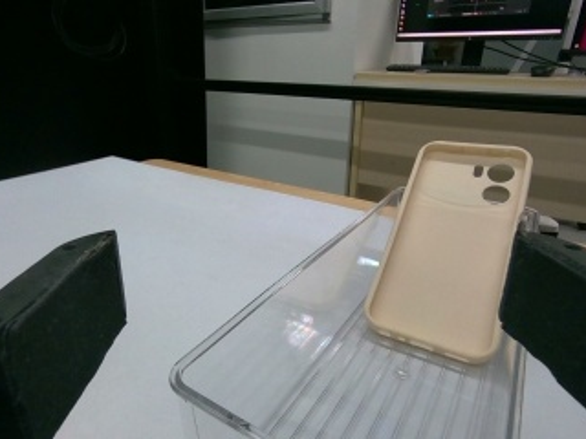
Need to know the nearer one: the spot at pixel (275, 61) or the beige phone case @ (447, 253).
beige phone case @ (447, 253)

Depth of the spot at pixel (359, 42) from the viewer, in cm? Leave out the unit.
144.0

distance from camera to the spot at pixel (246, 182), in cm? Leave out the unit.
65.7

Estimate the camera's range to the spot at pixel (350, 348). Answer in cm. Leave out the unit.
24.9

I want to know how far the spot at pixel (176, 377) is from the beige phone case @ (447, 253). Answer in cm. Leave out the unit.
20.7

